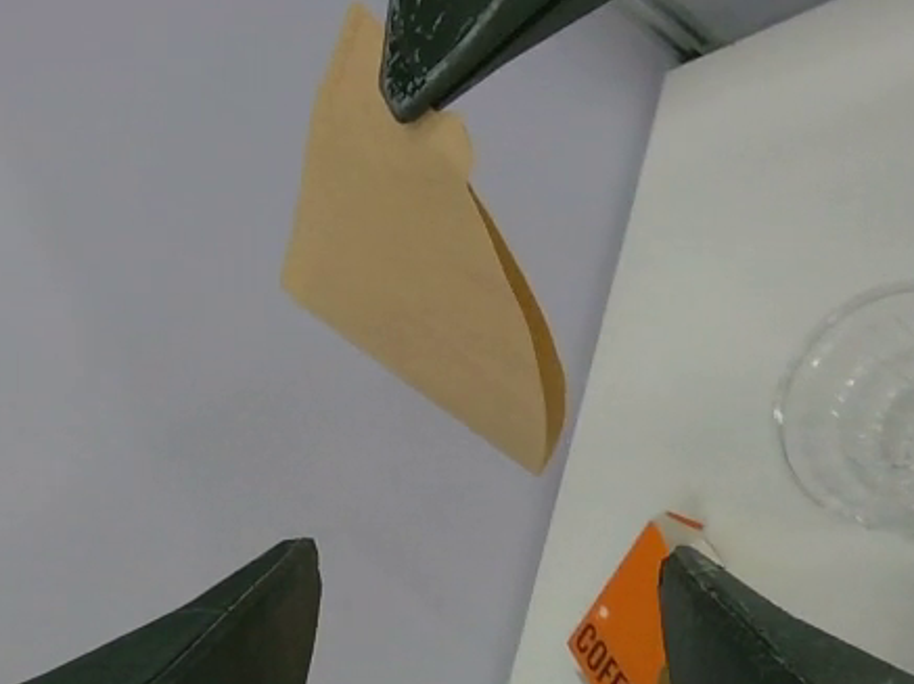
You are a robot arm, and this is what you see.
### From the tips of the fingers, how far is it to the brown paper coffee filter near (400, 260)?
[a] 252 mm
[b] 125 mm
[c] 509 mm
b

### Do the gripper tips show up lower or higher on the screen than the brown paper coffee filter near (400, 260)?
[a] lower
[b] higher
a

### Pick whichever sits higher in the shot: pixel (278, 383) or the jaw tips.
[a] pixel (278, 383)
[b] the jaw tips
a

